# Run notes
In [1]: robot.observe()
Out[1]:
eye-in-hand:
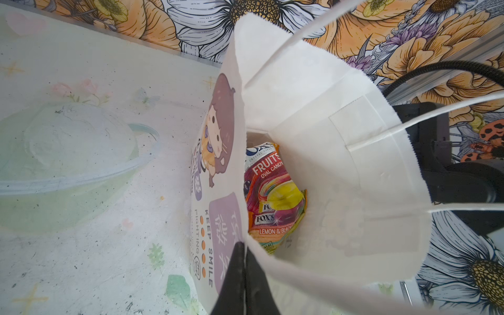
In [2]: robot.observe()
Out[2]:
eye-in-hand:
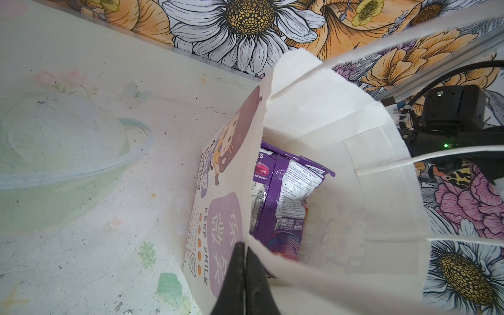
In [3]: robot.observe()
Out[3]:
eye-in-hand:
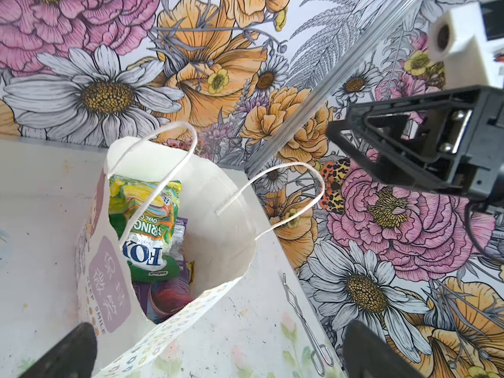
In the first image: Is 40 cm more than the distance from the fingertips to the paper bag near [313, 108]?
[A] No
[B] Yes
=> B
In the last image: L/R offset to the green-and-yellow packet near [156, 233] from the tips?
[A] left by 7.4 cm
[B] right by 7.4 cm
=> A
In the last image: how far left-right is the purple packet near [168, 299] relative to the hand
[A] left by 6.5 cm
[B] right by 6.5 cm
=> A
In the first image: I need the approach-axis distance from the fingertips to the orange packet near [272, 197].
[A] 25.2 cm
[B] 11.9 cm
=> B
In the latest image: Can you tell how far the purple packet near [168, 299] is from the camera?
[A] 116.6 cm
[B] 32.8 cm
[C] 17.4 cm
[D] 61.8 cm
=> B
